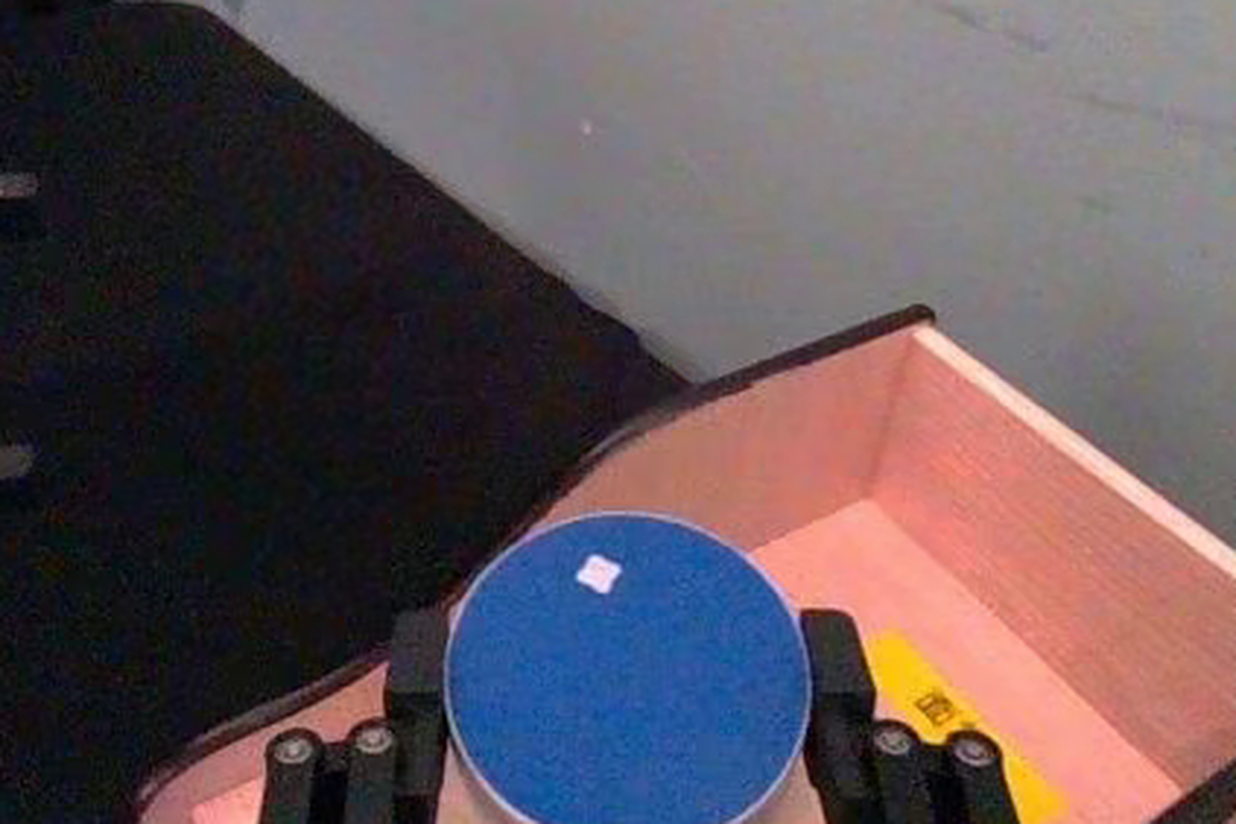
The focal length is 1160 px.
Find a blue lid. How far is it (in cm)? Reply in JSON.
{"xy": [626, 685], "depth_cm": 14.7}
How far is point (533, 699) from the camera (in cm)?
14.6
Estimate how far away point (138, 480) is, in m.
0.40
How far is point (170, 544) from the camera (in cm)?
38.1
